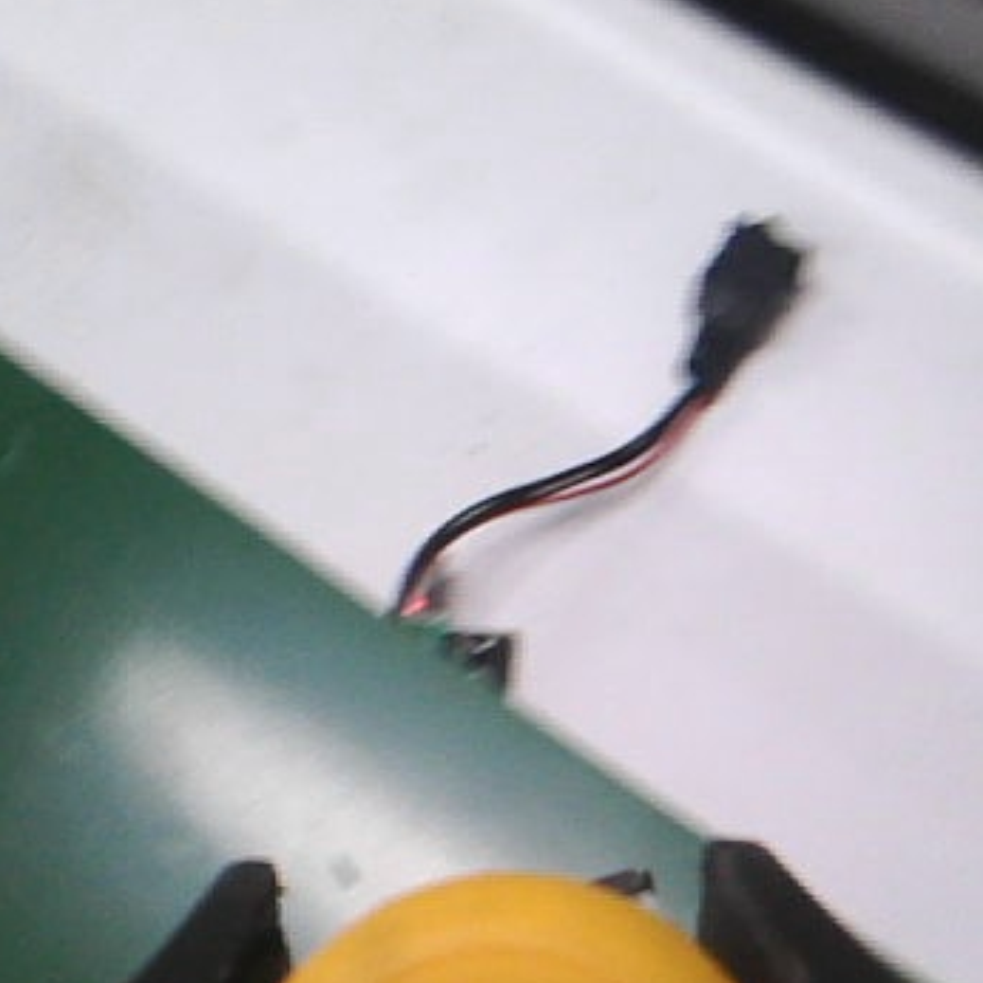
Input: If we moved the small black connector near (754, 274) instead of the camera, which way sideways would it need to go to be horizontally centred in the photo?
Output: left
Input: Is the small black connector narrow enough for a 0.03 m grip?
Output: yep
